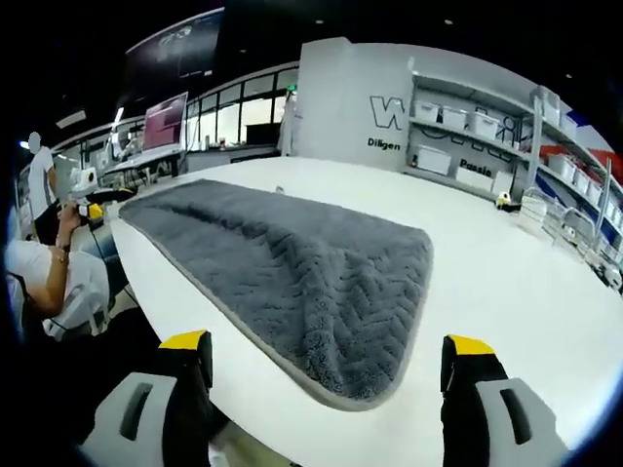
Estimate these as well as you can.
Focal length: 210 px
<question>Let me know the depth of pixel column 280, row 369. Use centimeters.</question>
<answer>12.1</answer>
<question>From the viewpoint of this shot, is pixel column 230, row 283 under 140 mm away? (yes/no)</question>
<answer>No.</answer>
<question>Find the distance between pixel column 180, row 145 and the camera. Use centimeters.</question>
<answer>65.6</answer>
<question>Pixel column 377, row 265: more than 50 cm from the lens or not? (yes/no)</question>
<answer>No.</answer>
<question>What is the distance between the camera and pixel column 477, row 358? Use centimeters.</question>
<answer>5.7</answer>
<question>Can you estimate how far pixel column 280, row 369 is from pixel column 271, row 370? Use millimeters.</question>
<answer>6</answer>
